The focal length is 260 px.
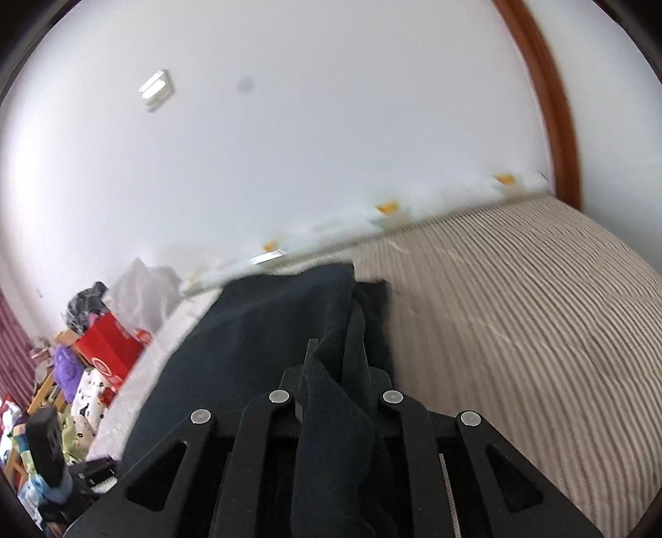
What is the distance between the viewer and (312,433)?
0.07 meters

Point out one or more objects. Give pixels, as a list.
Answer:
- navy garment [264,331]
- red box [111,348]

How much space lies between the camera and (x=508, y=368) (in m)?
0.19

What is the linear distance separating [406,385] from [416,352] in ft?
0.12

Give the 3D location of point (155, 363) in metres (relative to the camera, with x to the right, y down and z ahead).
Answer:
(-0.333, 0.134, 0.382)

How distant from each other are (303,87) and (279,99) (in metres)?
0.04

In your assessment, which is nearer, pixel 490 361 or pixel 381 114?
pixel 490 361

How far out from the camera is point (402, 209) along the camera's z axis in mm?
421

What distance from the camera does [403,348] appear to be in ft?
0.81

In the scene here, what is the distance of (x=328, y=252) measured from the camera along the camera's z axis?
453mm

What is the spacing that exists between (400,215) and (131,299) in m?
0.68

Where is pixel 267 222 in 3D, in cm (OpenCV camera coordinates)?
(-13.0, -13.5, 47.5)

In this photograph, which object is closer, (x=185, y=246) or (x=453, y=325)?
(x=453, y=325)

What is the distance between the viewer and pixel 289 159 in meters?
0.40

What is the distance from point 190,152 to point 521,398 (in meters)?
0.60

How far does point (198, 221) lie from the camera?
0.47 metres

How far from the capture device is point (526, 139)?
0.33 meters
